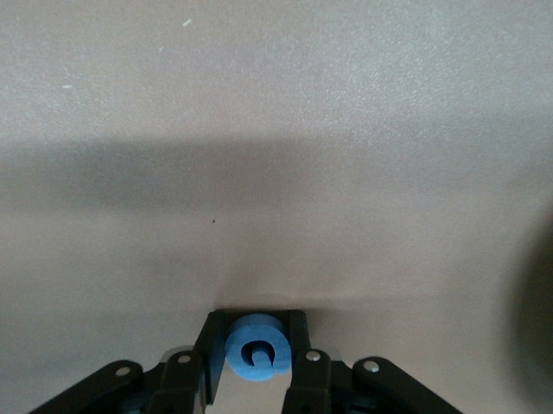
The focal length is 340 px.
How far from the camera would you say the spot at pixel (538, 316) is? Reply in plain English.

Its depth is about 6.0 inches.

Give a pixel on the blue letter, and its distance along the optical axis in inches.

(257, 348), 5.8 inches

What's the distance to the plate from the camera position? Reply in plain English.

I don't see a plate.

